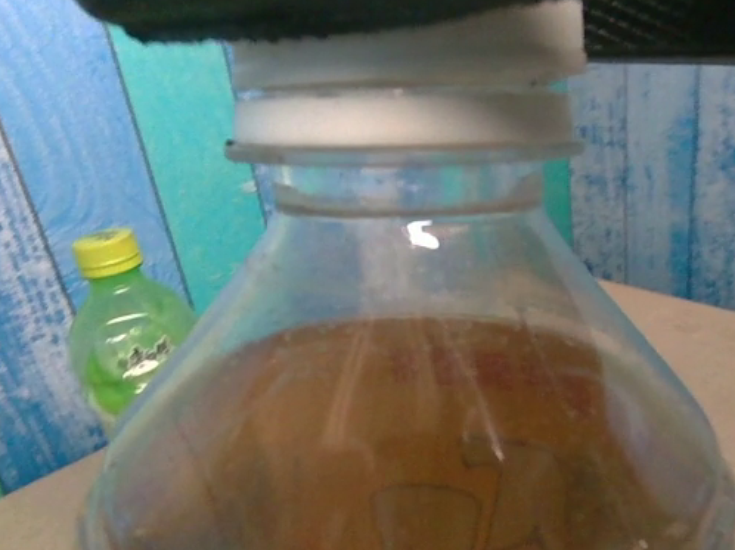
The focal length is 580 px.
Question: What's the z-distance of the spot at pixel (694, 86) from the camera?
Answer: ~570 millimetres

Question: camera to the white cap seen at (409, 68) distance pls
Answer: ~64 millimetres

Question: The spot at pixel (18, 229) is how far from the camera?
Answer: ~468 millimetres

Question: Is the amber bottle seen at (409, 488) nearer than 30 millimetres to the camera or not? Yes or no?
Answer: no

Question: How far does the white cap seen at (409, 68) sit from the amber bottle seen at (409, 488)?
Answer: ~45 millimetres

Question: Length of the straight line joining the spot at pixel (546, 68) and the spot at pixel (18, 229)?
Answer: ~499 millimetres

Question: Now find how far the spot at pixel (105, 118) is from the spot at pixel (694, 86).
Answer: ~562 millimetres

